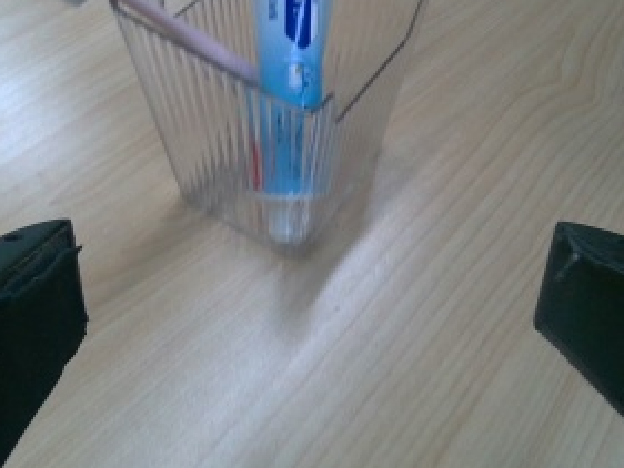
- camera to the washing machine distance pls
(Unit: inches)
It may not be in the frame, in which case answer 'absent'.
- absent
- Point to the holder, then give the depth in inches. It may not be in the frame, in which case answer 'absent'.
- (220, 147), 7.9 inches
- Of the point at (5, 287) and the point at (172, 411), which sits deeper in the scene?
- The point at (172, 411)
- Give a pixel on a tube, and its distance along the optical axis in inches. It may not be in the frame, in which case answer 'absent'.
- (287, 23), 8.0 inches
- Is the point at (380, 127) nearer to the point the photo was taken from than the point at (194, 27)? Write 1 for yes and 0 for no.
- 0
